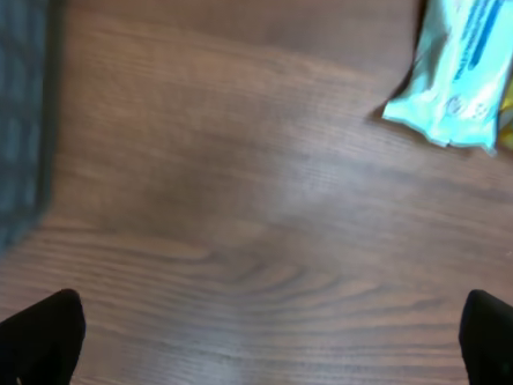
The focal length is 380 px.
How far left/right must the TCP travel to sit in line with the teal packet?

right: 5.3 inches

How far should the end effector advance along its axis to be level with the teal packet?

7.7 inches

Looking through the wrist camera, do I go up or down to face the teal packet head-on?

up

